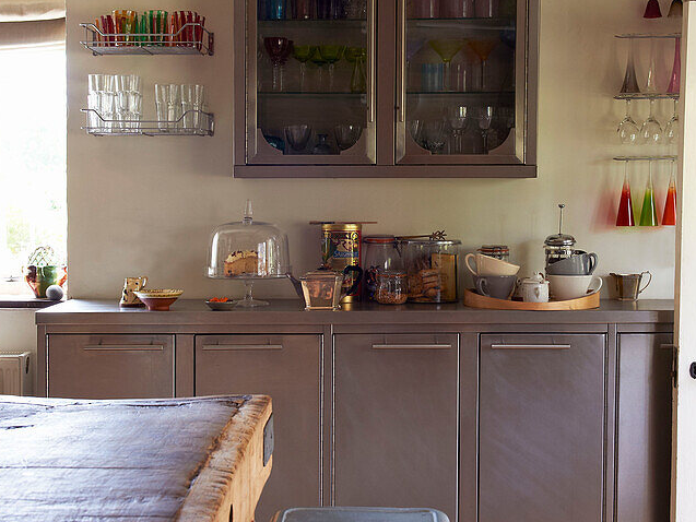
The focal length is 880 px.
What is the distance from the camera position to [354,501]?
10.2 feet

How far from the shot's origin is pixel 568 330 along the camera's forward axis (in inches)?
120

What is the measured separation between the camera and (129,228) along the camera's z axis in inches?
141

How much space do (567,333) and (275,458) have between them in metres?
1.10

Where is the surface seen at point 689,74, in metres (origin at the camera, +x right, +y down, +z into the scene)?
(1.14, -0.62, 2.89)

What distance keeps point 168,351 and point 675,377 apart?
5.73 ft

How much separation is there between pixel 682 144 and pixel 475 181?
0.84 metres

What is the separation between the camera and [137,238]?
3.57 meters

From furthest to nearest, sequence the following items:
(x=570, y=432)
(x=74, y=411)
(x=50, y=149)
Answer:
(x=50, y=149) > (x=570, y=432) > (x=74, y=411)

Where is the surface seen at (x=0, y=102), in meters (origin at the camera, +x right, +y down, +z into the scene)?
(-1.54, -0.71, 4.01)

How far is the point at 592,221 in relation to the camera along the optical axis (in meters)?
3.48

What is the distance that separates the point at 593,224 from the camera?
348 centimetres

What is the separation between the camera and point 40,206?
159 inches

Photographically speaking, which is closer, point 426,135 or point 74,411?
point 74,411

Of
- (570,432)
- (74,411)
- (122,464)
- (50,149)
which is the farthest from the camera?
(50,149)

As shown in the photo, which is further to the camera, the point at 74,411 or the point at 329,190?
the point at 329,190

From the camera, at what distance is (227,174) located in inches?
139

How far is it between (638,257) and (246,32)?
1.76m

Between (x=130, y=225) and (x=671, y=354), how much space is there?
83.4 inches

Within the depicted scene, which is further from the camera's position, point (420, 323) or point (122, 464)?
point (420, 323)

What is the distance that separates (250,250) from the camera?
337cm

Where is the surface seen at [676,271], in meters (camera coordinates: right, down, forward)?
(1.12, 0.04, 2.95)

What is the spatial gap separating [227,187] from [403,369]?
3.47 ft
